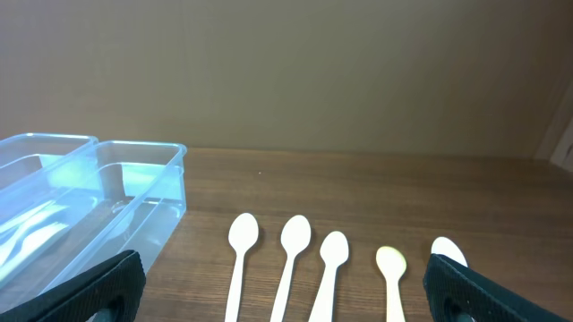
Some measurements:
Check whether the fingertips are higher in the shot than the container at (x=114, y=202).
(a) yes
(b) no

(b)

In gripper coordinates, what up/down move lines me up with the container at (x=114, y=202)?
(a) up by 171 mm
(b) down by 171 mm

(b)

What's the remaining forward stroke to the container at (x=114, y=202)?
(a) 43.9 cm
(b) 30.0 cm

(b)

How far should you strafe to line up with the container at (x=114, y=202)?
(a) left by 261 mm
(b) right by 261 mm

(a)

